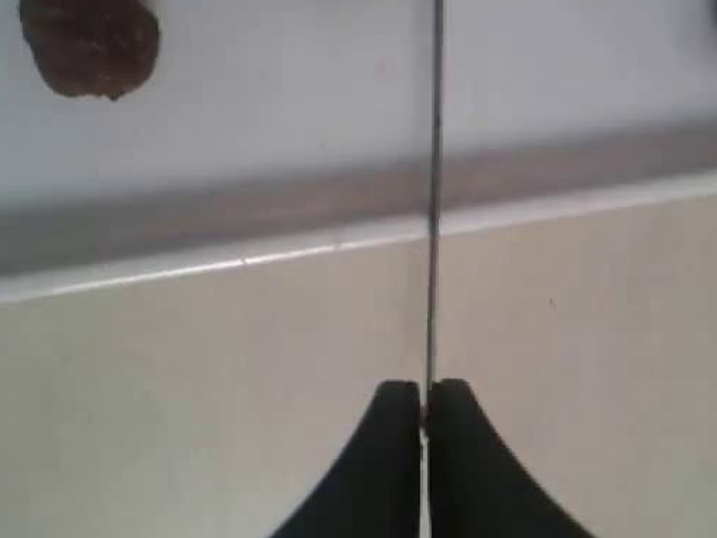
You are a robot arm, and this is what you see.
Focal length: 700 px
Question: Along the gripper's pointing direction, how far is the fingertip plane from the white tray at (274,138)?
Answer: 0.076 metres from the fingertips.

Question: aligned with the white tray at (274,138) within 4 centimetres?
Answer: no

